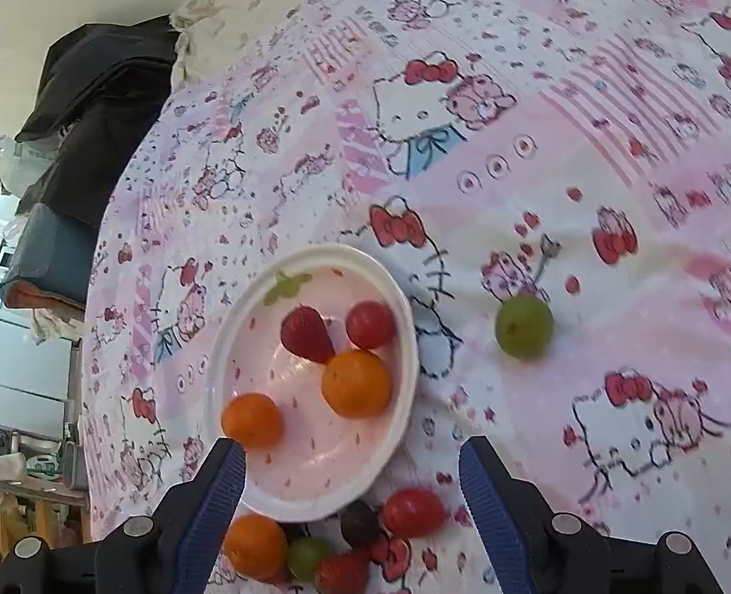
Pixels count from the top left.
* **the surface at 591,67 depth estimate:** 21 cm.
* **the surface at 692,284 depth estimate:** 15 cm.
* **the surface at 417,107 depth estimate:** 31 cm.
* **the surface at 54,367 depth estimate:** 209 cm.
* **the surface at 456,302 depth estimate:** 24 cm.
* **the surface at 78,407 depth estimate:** 201 cm.
